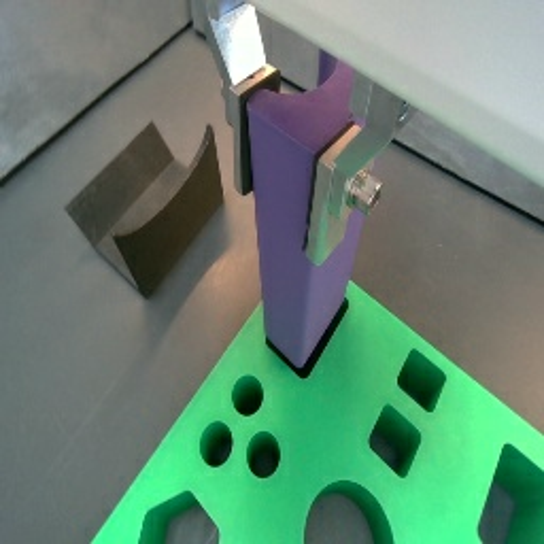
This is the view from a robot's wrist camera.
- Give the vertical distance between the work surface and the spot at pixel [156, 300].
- Roughly 0.0cm.
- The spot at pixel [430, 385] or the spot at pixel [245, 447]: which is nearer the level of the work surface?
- The spot at pixel [430, 385].
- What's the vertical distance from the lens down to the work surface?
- Roughly 27.8cm.
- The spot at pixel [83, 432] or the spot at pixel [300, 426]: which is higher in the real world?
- The spot at pixel [300, 426].
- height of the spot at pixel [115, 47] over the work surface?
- Roughly 3.0cm.
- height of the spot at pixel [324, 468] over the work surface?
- Roughly 5.0cm.
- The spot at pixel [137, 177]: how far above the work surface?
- Roughly 1.9cm.
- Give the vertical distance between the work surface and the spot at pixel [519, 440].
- Roughly 5.0cm.
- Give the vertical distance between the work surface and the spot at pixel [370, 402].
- Roughly 5.0cm.
